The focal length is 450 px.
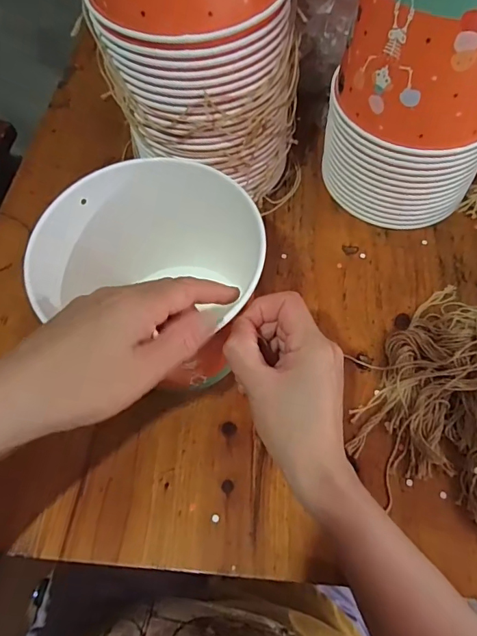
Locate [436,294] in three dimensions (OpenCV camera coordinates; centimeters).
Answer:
(19.6, -2.4, 42.8)

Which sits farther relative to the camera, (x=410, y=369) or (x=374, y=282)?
(x=374, y=282)

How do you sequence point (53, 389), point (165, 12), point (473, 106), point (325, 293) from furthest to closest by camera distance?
1. point (325, 293)
2. point (473, 106)
3. point (165, 12)
4. point (53, 389)

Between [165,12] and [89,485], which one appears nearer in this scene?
[165,12]

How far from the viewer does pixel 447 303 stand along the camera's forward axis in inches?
16.65

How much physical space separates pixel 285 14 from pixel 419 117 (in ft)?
0.461

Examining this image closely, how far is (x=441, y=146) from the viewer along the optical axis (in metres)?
0.371

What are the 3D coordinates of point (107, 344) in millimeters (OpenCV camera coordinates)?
(-63, 13, 225)

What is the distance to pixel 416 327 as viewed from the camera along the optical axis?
41.2 cm

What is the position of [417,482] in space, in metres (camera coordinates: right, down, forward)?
(0.146, 0.133, 0.357)

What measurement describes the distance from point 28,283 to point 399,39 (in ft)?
1.038

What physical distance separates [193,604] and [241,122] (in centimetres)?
41.3

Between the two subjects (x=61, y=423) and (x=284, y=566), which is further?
(x=284, y=566)

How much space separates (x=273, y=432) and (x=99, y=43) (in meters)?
0.331

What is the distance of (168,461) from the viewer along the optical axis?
383 millimetres

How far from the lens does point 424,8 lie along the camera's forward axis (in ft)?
1.018

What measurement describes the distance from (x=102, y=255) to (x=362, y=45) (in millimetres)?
275

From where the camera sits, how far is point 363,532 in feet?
0.862

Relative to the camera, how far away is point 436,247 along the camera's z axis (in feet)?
1.493

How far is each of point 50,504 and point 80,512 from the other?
27 mm

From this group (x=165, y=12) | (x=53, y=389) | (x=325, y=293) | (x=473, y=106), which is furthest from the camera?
(x=325, y=293)

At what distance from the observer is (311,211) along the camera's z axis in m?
0.486

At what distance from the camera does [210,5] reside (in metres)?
0.309
